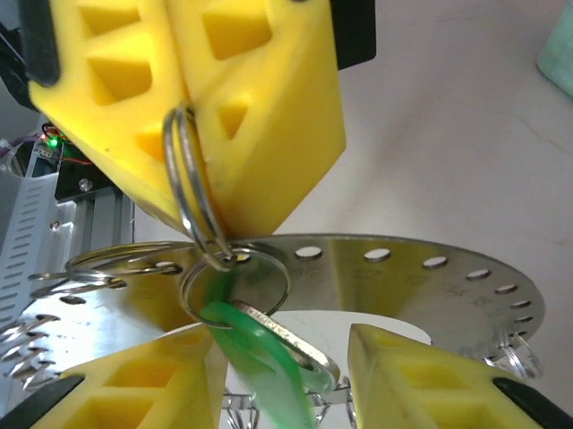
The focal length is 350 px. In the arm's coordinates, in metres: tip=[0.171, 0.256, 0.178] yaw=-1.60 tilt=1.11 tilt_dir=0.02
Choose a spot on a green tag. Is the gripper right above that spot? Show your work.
Green tag: at (261, 361)
Spot straight below the gripper: (289, 340)
Error right in the picture ≈ -0.004 m
Error up in the picture ≈ -0.009 m
Picture right, in the arm's axes = (cos(yaw), sin(yaw)) = (cos(-1.60), sin(-1.60)) = (-0.029, -1.000)
Picture up, in the arm's axes = (-sin(yaw), cos(yaw)) = (1.000, -0.029)
Move = error right × picture right + error up × picture up = -0.004 × (-0.029, -1.000) + (-0.009) × (1.000, -0.029) = (-0.009, 0.004) m
Target = tip + move = (0.171, 0.256) + (-0.009, 0.004) = (0.162, 0.260) m
Length of the move = √((-0.009)² + 0.004²) = 0.010 m
Lined up (within 0.02 m)? 0.010 < 0.02, so yes
